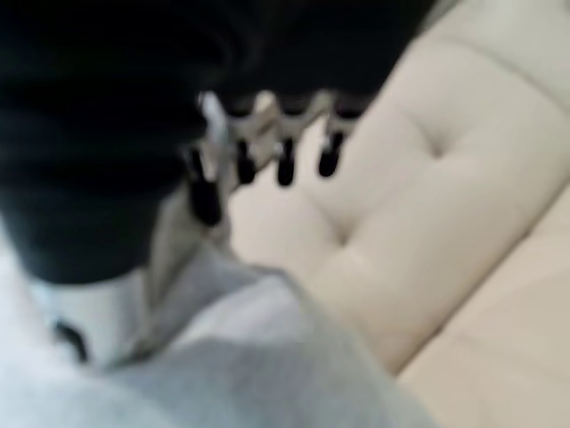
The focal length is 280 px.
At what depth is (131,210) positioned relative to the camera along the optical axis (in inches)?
2.37

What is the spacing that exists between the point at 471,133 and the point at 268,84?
1.561ft

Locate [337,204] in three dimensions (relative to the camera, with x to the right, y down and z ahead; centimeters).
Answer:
(10.2, -3.6, 43.5)

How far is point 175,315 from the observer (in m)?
0.094

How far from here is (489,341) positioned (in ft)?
1.121

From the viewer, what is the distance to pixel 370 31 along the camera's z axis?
0.209 feet

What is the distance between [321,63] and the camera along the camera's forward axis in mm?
70

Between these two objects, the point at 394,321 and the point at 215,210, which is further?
the point at 394,321

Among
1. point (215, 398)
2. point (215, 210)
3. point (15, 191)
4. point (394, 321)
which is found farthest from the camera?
point (394, 321)

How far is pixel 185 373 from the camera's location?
3.38 inches

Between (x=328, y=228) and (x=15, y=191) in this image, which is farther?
(x=328, y=228)

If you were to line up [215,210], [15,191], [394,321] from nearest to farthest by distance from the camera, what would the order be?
[15,191] < [215,210] < [394,321]

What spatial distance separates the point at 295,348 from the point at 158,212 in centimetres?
6.2

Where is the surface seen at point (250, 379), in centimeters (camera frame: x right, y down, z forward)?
(-0.6, 4.7, 8.7)

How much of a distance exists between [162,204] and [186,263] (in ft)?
0.123

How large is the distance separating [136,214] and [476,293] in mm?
456

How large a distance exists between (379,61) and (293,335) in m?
0.084

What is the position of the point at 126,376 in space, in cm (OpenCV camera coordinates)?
(-4.4, 4.5, 8.6)

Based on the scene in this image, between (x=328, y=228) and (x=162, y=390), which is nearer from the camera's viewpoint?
(x=162, y=390)

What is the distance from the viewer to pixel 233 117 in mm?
107

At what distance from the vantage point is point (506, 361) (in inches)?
12.59

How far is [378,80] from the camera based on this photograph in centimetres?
7.7

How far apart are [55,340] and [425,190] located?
1.479 feet
